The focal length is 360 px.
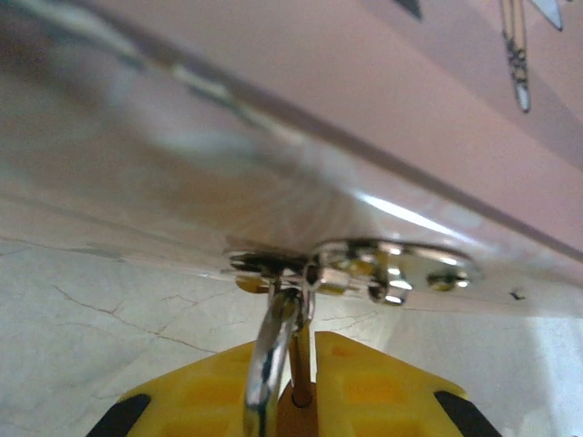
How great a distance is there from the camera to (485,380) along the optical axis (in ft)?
0.658

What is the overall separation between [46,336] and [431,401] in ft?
0.299

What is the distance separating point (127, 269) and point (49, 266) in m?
0.019

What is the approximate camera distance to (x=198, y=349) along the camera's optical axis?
0.112 meters

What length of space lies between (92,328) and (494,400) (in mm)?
216

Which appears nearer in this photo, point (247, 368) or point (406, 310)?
point (247, 368)

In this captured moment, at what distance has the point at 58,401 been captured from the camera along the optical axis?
0.296 ft

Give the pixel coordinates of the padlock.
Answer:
(271, 354)

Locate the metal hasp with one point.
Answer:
(364, 269)

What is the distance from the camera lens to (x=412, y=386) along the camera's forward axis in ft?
0.213

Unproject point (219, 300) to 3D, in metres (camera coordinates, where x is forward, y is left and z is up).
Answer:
(0.118, 0.022, -0.027)

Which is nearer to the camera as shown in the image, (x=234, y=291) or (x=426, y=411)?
(x=426, y=411)

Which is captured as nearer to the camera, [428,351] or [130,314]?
[130,314]

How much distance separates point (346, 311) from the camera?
14.8cm

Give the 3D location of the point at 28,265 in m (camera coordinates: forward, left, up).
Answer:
(0.090, 0.066, -0.012)

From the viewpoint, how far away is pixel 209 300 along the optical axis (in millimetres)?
116

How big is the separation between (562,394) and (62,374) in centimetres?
31.4

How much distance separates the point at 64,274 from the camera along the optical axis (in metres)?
0.094

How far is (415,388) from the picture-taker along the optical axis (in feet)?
0.211
